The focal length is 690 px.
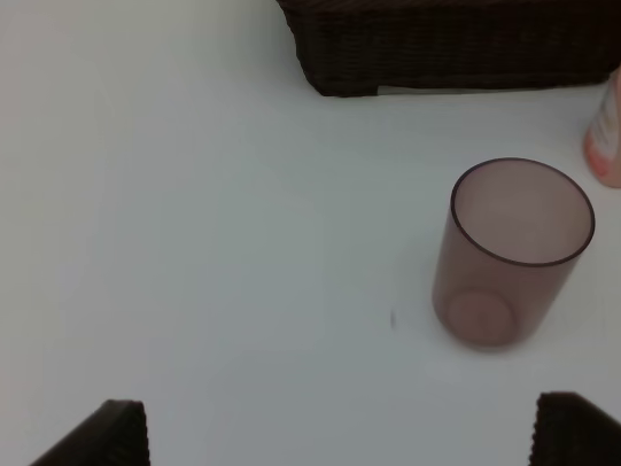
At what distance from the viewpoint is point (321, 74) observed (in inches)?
20.16

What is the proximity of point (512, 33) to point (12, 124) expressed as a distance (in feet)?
1.180

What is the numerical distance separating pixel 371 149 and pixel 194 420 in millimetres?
229

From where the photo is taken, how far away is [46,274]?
43.3 cm

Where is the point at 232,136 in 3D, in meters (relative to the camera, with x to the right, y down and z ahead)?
(-0.057, -0.070, 0.508)

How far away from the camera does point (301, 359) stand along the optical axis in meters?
0.398

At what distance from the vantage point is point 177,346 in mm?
404

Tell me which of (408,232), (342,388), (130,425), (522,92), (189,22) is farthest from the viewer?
(189,22)

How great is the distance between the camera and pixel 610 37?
0.492 metres

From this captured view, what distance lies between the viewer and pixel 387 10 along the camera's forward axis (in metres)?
0.456

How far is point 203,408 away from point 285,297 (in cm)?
8.3

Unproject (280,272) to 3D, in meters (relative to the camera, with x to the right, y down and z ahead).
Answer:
(-0.019, 0.025, 0.435)

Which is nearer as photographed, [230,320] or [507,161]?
[507,161]

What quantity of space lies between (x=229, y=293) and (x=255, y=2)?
0.292m

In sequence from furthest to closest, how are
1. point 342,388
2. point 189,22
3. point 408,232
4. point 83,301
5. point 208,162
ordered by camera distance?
point 189,22 → point 208,162 → point 408,232 → point 83,301 → point 342,388

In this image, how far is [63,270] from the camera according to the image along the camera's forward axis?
436 mm

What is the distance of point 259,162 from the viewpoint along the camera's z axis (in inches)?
19.37

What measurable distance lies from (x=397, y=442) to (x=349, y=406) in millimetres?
32

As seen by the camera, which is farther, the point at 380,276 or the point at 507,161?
the point at 380,276

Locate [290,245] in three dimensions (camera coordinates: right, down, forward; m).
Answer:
(-0.013, 0.008, 0.448)

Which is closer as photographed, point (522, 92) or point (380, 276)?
point (380, 276)

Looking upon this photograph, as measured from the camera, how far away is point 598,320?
0.413m

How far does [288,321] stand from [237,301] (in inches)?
1.37
